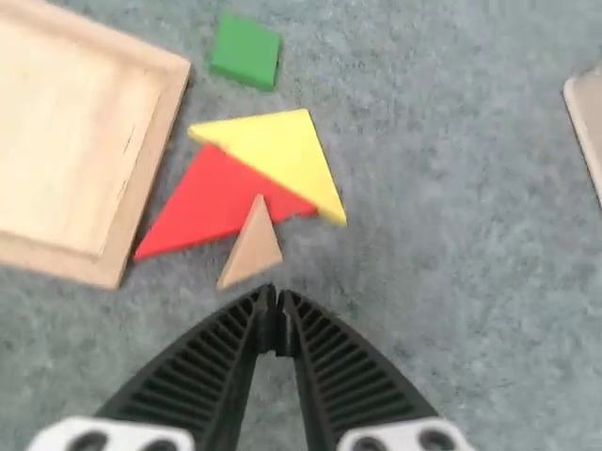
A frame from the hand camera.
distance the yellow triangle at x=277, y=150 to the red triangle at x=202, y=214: 5.7 cm.
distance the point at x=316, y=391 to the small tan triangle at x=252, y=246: 12.6 cm.
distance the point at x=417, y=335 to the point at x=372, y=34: 19.9 cm.
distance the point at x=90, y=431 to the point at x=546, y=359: 27.5 cm.
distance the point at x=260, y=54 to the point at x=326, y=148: 6.5 cm.
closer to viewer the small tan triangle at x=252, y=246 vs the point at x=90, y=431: The point at x=90, y=431.
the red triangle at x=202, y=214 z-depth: 20.6 cm.
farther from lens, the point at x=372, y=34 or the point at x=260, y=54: The point at x=372, y=34.
